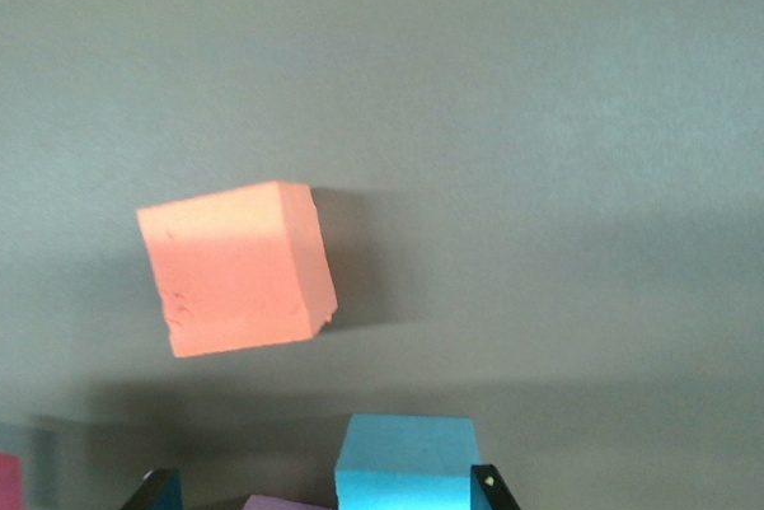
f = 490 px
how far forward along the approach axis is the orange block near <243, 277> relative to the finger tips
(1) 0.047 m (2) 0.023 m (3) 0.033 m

(3) 0.033 m

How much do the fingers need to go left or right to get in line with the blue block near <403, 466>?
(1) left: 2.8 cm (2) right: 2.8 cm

(2) right: 2.8 cm

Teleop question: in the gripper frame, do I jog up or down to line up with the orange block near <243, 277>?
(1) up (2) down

(1) up

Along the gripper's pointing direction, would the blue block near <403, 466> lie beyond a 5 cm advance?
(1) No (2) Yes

(1) No

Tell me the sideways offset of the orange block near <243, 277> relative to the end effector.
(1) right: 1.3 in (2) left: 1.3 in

(2) left: 1.3 in

